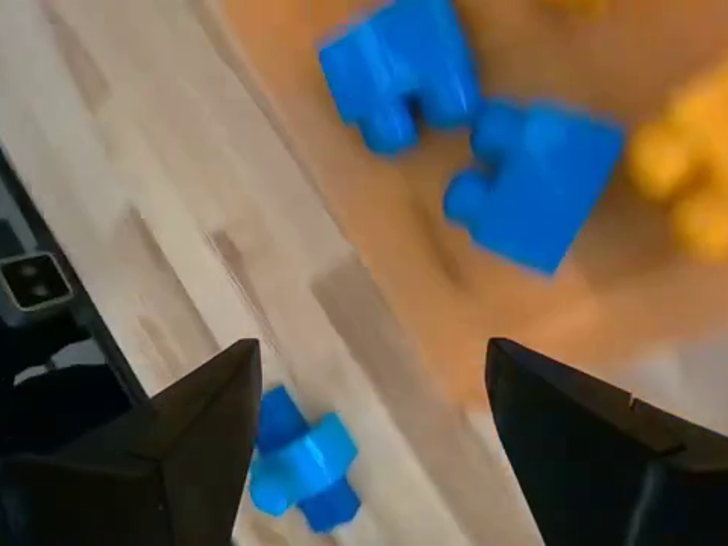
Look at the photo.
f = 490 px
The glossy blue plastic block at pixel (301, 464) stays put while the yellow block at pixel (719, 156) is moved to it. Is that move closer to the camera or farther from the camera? farther
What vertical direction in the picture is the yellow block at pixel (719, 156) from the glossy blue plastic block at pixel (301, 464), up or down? up
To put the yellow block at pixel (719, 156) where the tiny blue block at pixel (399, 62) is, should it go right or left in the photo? left
